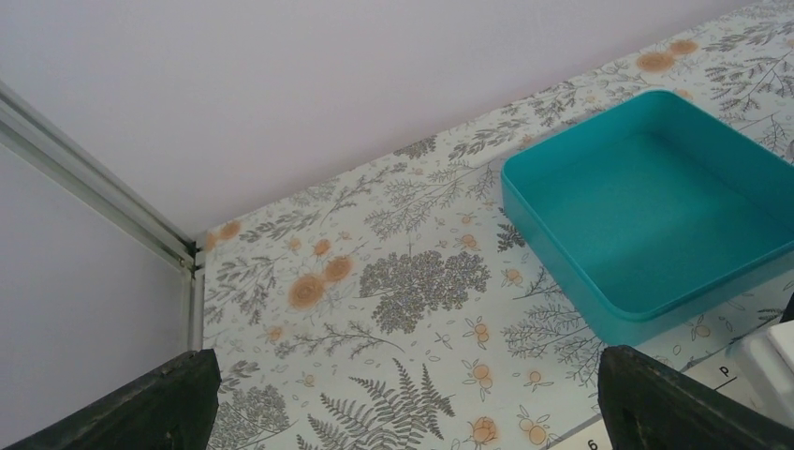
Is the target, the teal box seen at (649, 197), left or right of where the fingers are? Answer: Right.
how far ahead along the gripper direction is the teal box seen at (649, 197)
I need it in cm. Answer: 29.0 centimeters.
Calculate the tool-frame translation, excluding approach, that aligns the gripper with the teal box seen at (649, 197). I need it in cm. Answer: 23.3 centimeters to the right and 6.7 centimeters down.
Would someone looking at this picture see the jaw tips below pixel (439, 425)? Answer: No.
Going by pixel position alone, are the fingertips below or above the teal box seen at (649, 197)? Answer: Below.
